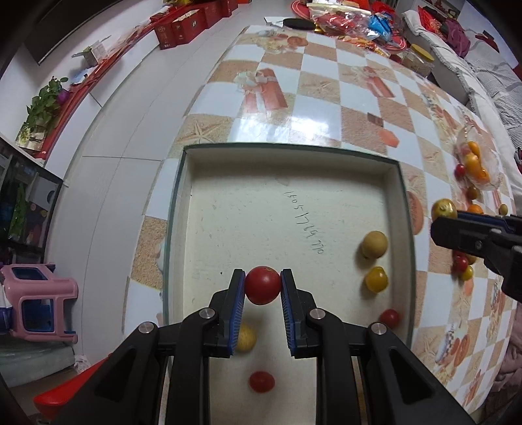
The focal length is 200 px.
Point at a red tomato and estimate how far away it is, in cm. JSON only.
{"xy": [262, 285], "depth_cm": 10.9}
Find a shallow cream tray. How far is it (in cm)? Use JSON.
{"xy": [261, 182], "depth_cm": 18.5}
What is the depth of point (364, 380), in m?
0.051
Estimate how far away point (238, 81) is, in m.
0.225
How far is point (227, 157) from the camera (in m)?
0.177
